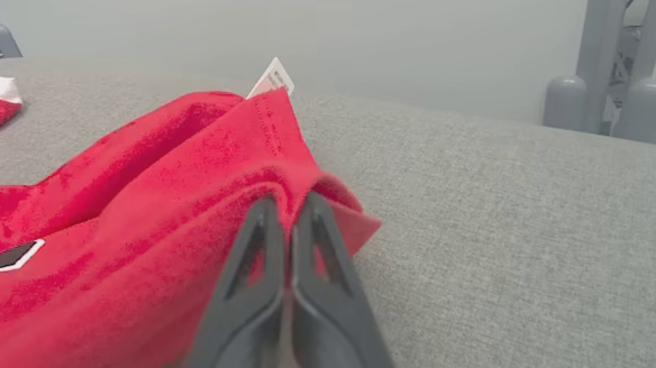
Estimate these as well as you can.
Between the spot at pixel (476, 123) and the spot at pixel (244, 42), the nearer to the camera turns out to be the spot at pixel (476, 123).
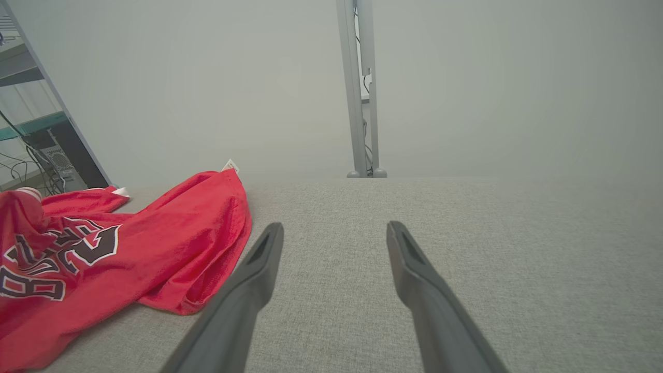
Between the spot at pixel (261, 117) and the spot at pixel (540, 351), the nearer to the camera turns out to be the spot at pixel (540, 351).
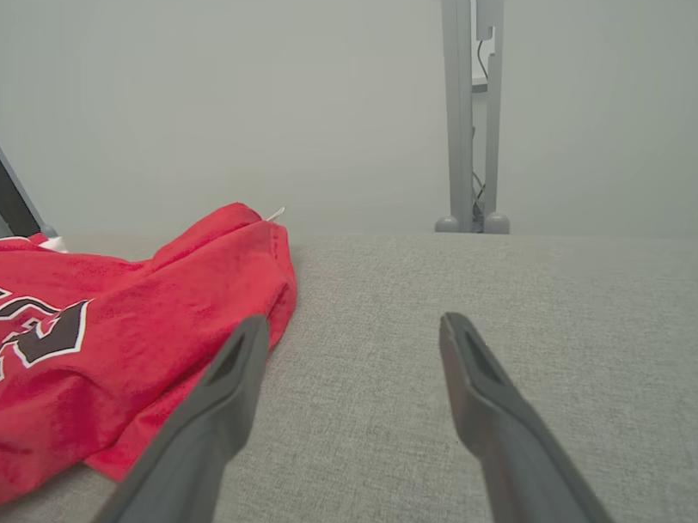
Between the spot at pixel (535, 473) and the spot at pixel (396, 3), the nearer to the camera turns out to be the spot at pixel (535, 473).
